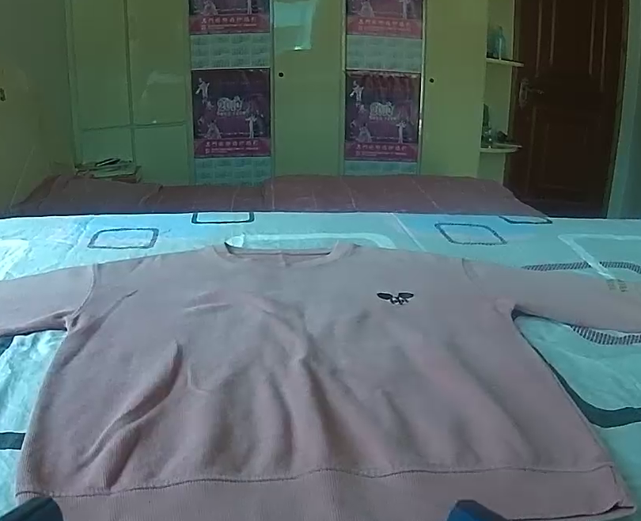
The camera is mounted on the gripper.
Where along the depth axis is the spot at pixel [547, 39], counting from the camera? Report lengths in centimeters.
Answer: ~331.0 centimeters
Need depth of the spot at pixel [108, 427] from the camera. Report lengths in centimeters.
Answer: ~42.2 centimeters
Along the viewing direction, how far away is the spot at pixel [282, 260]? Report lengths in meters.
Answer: ~0.813 meters
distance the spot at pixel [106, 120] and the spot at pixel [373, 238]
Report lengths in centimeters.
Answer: ~226.7 centimeters
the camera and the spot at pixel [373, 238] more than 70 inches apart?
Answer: no
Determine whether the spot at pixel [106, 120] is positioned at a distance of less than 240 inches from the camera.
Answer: yes
